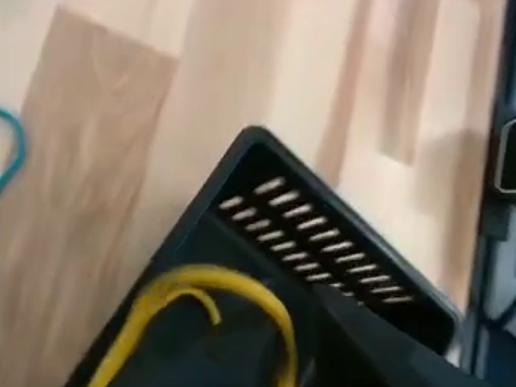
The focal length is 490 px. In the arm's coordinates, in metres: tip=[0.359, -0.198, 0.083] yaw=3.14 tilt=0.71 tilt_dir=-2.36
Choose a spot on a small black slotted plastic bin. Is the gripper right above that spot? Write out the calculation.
Small black slotted plastic bin: pixel (266, 224)
Going straight down, the gripper lands at: (168, 299)
Error right in the image ~ 0.030 m
Error up in the image ~ 0.027 m
Image right, in the arm's axes = (cos(yaw), sin(yaw)) = (cos(3.14), sin(3.14)) = (-1.000, 0.002)
Image up, in the arm's axes = (-sin(yaw), cos(yaw)) = (-0.002, -1.000)
Move = error right * image right + error up * image up = 0.030 * (-1.000, 0.002) + 0.027 * (-0.002, -1.000) = (-0.030, -0.027) m
Goal = tip + move = (0.359, -0.198) + (-0.030, -0.027) = (0.329, -0.225) m
Length of the move = sqrt((-0.030)**2 + (-0.027)**2) = 0.040 m
Lined up (within 0.02 m)? 0.040 >= 0.02, so no
